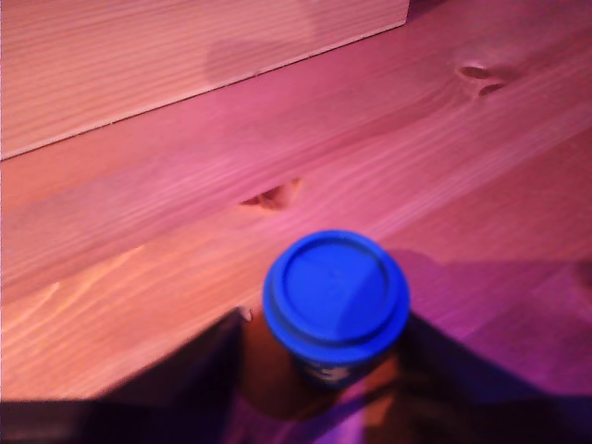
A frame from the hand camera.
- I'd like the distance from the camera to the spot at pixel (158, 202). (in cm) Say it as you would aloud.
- Seventeen centimetres.
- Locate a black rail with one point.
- No black rail in view.
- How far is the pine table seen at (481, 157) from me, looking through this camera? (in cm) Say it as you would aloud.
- Eighteen centimetres.
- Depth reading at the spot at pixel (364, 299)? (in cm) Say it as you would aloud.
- Ten centimetres.
